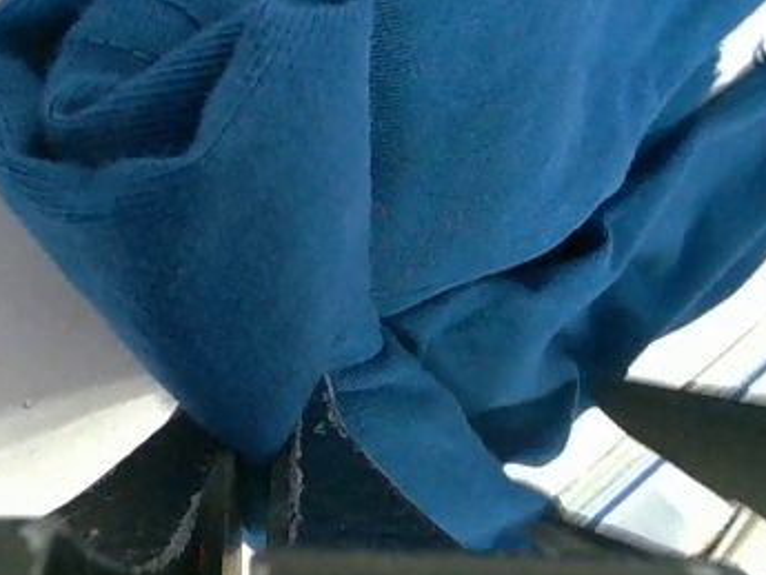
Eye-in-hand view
The side-to-side move that centers the gripper on the bunched blue cloth at (334, 109) is 9 mm right.
